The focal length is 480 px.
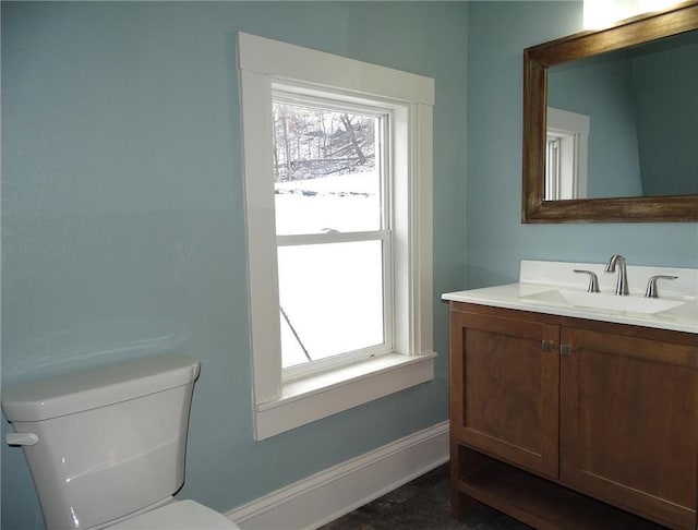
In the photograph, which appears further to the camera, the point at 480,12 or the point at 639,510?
the point at 480,12

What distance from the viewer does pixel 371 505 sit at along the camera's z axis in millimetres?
2084

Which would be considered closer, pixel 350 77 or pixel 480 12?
pixel 350 77

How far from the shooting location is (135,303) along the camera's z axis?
59.1 inches

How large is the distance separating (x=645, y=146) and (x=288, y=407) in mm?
1699

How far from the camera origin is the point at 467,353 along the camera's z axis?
189 centimetres

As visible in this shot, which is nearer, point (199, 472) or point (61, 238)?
point (61, 238)

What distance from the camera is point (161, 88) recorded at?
4.96 feet

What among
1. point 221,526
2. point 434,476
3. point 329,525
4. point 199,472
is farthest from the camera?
point 434,476

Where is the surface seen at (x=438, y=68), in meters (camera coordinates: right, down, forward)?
(0.43, -0.94, 2.30)

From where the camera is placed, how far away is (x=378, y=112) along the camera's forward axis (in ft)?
7.21

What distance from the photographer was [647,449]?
141cm

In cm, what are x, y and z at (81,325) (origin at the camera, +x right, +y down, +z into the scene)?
(-78, 18, 140)

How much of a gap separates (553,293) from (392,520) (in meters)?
1.13

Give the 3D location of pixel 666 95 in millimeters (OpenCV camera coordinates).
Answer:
(1188, -634, 1806)

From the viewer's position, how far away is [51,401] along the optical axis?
1196 millimetres

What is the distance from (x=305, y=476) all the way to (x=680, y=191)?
1.77 m

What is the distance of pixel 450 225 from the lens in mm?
2434

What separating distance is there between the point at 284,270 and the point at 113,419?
0.84m

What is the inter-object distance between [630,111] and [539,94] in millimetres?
377

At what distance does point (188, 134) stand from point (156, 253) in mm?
399

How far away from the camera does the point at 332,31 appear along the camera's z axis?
1.89m

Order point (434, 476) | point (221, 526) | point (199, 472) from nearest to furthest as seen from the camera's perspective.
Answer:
point (221, 526)
point (199, 472)
point (434, 476)
